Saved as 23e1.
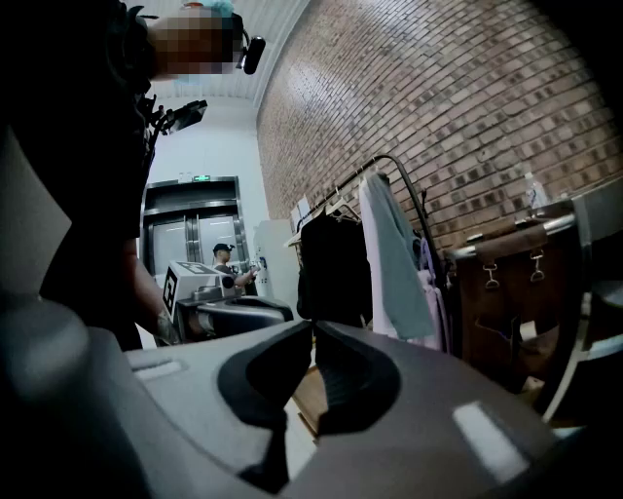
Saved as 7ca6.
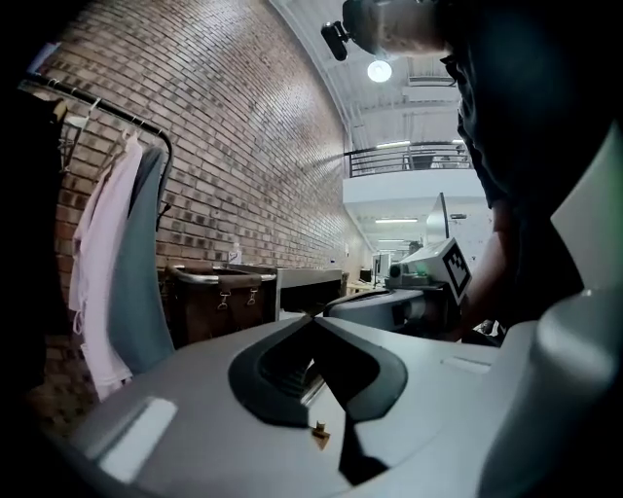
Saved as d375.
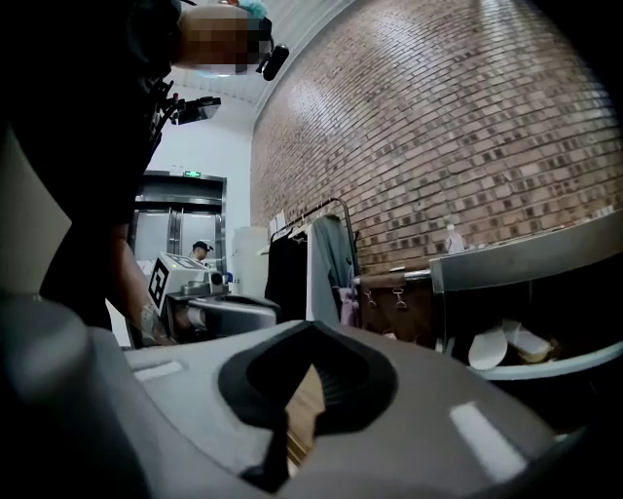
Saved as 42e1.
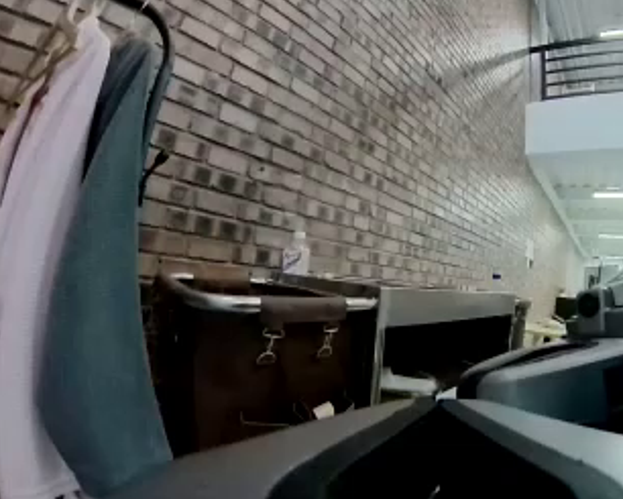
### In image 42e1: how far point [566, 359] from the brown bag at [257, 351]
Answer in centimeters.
42.9 cm

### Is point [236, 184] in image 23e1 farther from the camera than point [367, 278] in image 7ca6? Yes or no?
no

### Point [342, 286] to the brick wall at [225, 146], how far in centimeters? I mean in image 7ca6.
134.9 cm

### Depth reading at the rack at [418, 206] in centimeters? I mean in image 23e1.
48.5 cm

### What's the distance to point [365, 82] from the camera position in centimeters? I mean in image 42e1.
114.3 cm

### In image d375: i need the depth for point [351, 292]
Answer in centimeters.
70.3 cm

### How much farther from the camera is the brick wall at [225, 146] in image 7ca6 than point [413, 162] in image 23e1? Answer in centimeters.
12.6 cm

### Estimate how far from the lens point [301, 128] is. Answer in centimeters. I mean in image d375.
150.2 cm

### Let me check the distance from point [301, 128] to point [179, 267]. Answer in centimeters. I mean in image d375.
202.6 cm

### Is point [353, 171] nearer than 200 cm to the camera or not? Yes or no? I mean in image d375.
yes

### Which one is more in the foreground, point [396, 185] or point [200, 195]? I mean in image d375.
point [396, 185]

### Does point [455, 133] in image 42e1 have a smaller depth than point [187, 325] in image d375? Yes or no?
no

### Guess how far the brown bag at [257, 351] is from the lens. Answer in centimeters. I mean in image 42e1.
47.0 cm

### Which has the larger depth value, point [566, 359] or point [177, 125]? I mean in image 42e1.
point [177, 125]

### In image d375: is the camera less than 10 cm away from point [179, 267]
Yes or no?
no

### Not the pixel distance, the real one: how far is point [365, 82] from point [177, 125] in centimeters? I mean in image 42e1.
73.1 cm

